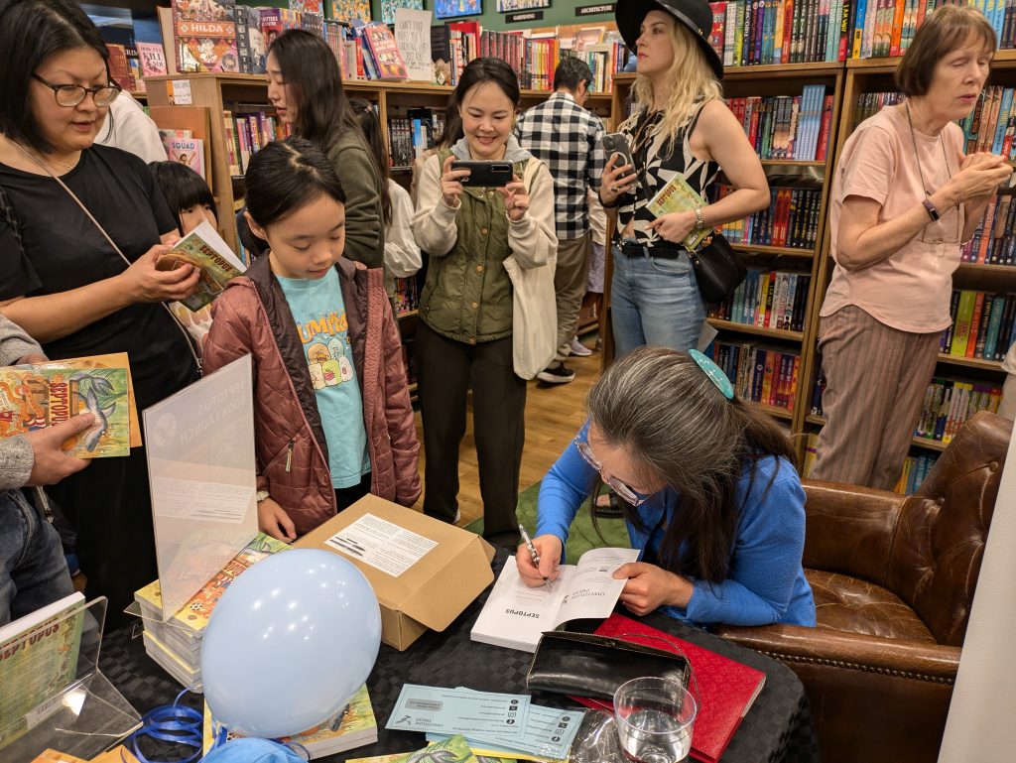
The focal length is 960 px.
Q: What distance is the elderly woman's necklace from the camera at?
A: roughly 2.33 m
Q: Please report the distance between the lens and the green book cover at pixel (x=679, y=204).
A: roughly 2.40 m
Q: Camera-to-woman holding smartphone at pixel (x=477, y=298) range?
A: roughly 2.36 m
